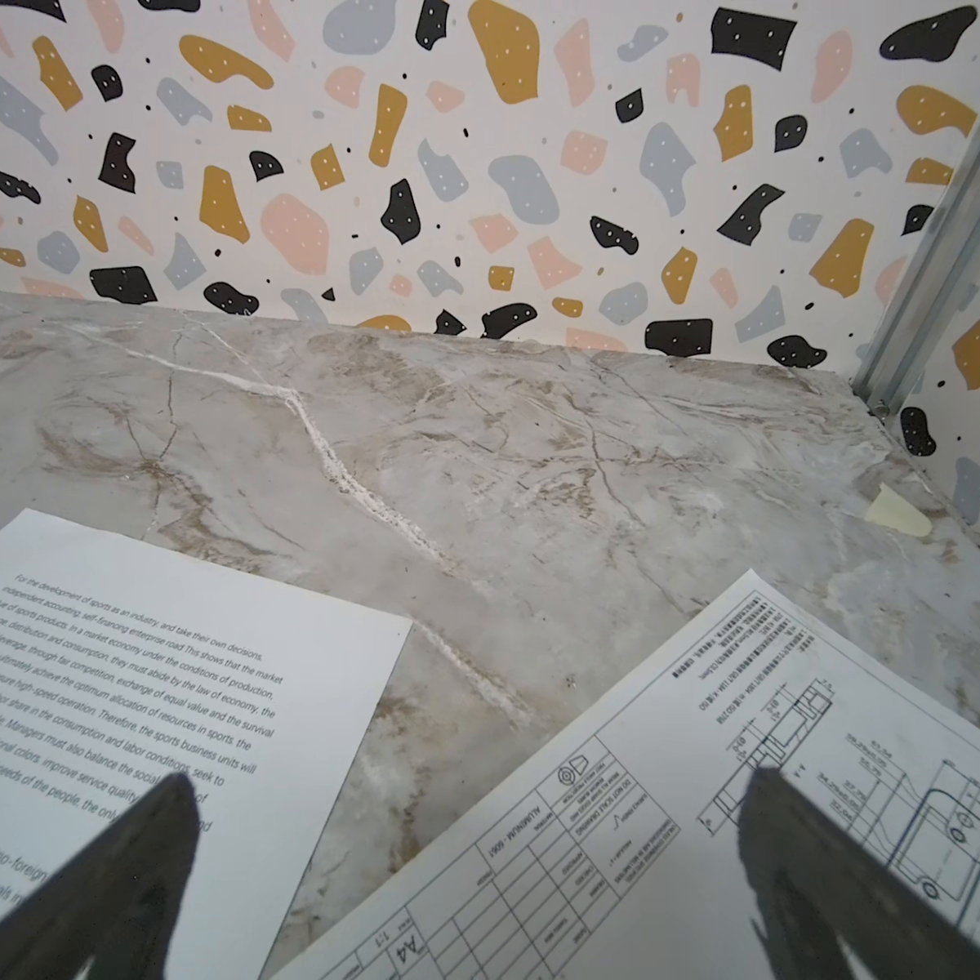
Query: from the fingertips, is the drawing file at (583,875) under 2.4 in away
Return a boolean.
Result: False
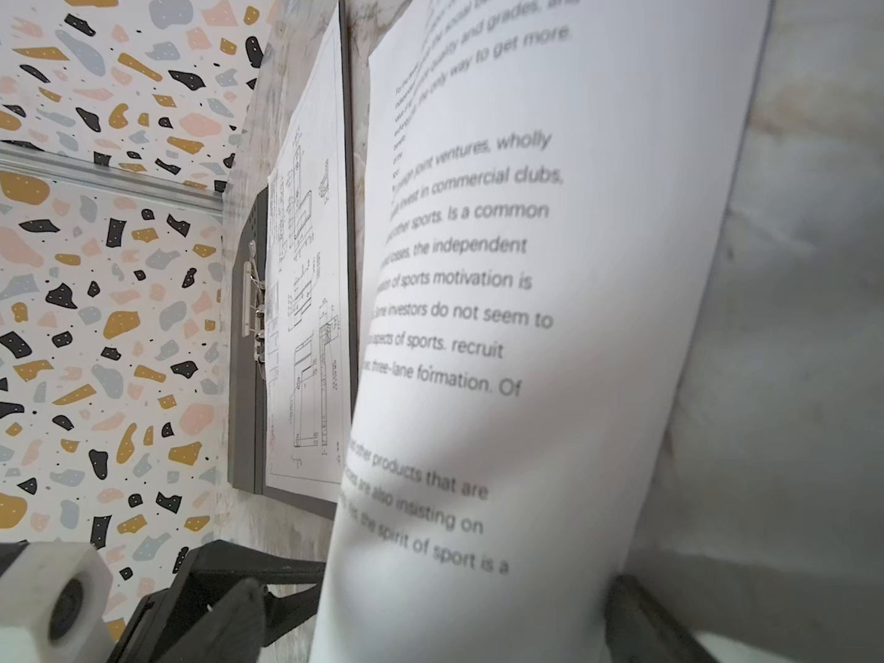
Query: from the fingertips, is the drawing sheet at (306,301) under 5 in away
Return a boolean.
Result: False
